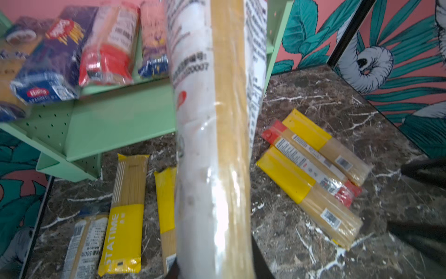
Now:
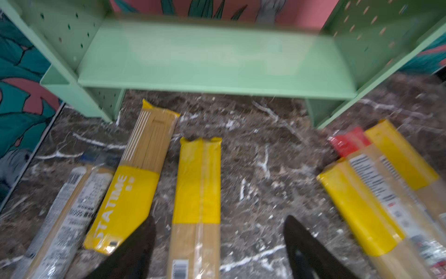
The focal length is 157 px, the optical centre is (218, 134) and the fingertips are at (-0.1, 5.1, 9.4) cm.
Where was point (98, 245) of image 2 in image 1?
[109, 269]
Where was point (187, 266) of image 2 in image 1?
[176, 258]
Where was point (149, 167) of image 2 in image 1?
[134, 201]
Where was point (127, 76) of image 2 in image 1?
[101, 143]
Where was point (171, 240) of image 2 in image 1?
[162, 246]
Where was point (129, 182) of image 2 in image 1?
[121, 217]
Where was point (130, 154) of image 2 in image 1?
[117, 197]
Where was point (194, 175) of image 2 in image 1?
[168, 194]
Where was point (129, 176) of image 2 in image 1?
[120, 213]
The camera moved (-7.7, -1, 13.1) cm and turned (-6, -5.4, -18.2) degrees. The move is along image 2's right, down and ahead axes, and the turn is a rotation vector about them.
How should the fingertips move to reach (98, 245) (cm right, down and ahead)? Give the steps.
In image 1: (109, 269)
Lens distortion: small, but non-square pixels can throw off triangulation
Estimated depth: about 23.3 cm
Right of the camera: about -17.9 cm
Down from the camera: about 15.4 cm
From the fingertips = (right, down, depth) - fingertips = (-17.9, 15.4, 23.3) - (-0.1, 5.1, 9.4) = (-17.8, 10.3, 13.9) cm
Between the fingers? no
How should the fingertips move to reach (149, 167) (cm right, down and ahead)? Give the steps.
In image 1: (134, 201)
Lens distortion: small, but non-square pixels can throw off triangulation
Estimated depth: about 29.8 cm
Right of the camera: about -13.1 cm
Down from the camera: about 5.8 cm
From the fingertips = (right, down, depth) - fingertips = (-13.1, 5.8, 29.8) - (-0.1, 5.1, 9.4) = (-13.0, 0.7, 20.4) cm
Between the fingers? no
